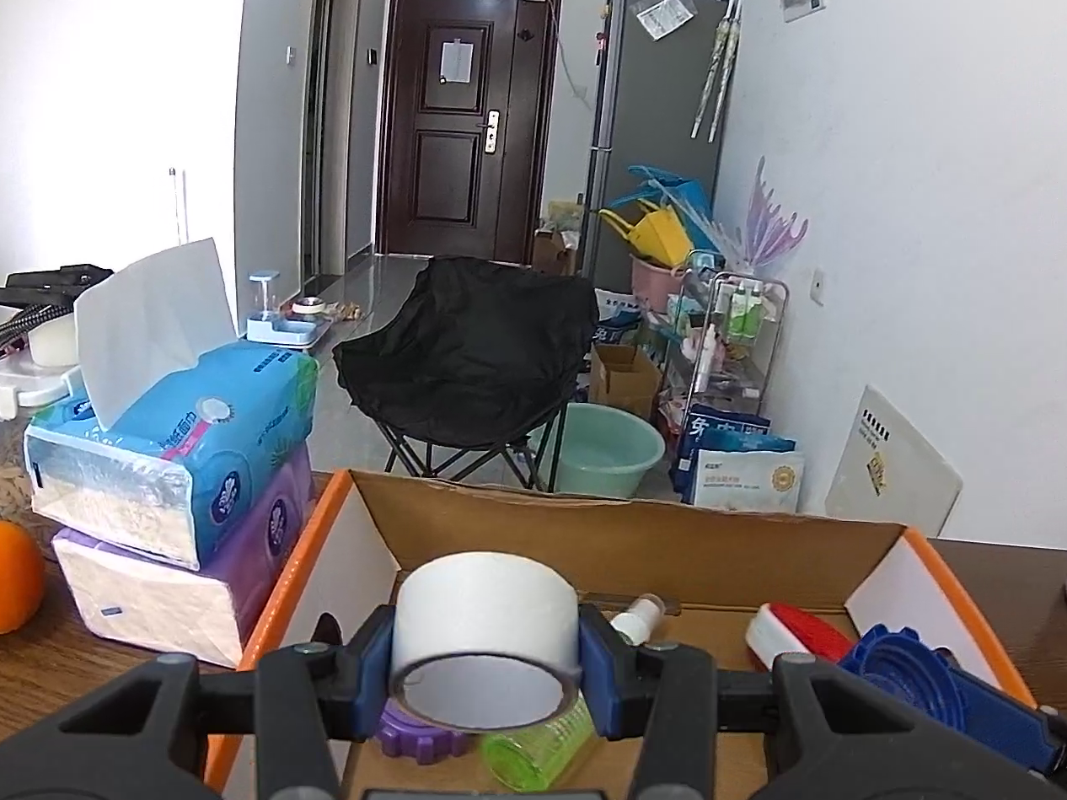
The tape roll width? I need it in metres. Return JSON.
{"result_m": 0.038}

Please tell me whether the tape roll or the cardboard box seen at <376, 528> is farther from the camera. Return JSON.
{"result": "cardboard box"}

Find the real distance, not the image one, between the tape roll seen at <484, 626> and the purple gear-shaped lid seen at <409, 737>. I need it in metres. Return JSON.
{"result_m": 0.149}

